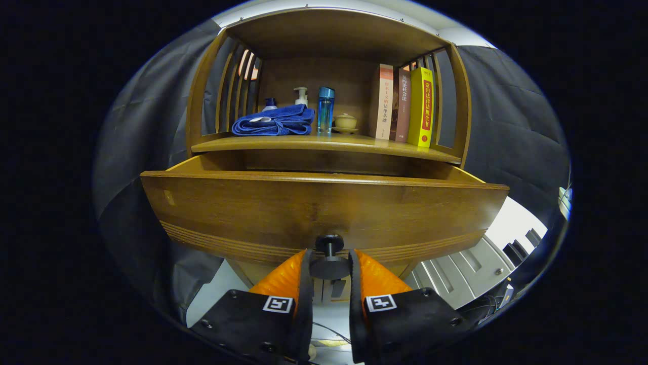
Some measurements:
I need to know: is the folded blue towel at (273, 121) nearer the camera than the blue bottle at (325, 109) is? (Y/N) Y.
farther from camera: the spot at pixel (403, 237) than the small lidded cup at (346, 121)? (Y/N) N.
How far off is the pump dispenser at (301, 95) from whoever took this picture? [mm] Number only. 486
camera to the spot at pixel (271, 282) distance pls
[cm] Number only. 8.4
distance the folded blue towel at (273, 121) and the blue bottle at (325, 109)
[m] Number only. 0.246
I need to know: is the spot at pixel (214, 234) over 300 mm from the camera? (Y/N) N.
